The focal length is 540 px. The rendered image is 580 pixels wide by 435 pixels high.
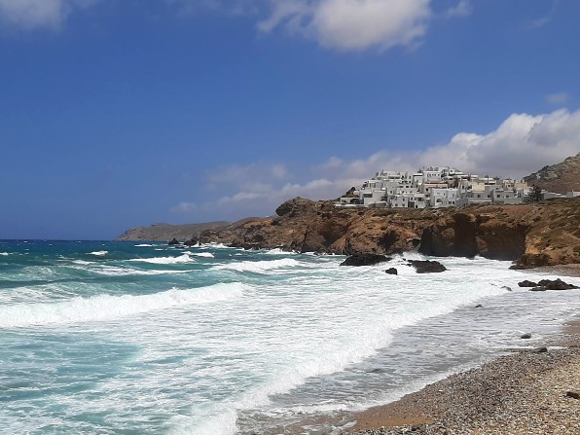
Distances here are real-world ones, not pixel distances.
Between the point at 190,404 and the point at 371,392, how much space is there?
3529 millimetres

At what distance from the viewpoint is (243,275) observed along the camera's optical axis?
41379 mm

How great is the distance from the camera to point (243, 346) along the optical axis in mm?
15008

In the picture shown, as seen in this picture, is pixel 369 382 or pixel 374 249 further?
pixel 374 249

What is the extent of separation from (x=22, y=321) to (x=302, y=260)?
157ft

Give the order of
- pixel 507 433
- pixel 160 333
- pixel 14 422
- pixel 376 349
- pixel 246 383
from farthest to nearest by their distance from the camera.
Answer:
pixel 160 333
pixel 376 349
pixel 246 383
pixel 14 422
pixel 507 433

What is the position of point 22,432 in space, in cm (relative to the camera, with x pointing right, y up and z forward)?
(-419, -339, 863)

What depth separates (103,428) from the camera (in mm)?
8754

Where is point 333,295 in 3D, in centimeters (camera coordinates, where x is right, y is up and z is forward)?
(223, -400, 2742)

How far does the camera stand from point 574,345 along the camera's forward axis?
531 inches

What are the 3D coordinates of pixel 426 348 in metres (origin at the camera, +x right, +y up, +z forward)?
(3.79, -3.64, 14.65)

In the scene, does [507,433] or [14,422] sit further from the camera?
[14,422]

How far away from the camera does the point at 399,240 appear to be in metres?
68.1

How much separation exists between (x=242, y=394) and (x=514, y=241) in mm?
49447

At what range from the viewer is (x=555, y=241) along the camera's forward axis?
147 feet

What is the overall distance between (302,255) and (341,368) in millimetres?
66536

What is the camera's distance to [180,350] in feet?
48.4

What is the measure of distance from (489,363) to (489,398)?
309 cm

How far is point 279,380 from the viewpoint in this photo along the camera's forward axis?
1146 cm

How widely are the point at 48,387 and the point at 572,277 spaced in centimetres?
3114

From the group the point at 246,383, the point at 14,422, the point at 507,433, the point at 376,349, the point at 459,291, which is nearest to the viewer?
the point at 507,433

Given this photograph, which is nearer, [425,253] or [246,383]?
[246,383]

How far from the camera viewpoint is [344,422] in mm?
8839
